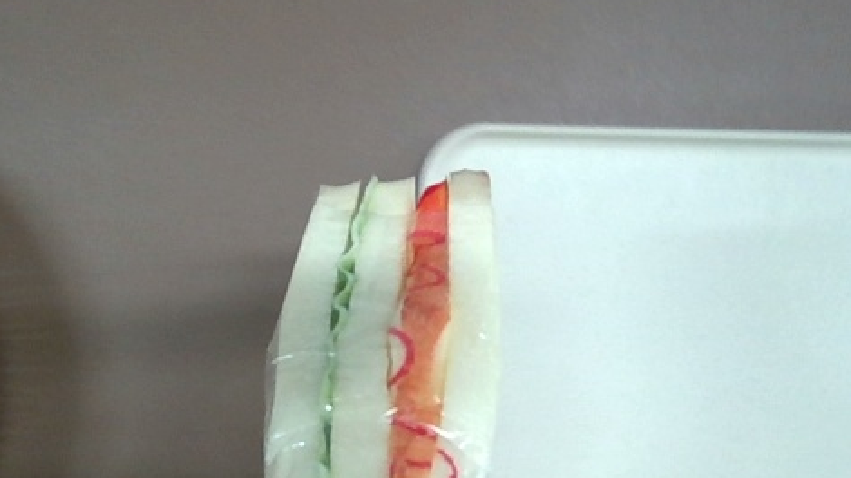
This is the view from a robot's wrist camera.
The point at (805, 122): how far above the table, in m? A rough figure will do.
It's 0.00 metres up.
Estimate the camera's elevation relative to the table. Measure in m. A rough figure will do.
The camera is at 0.38 metres.
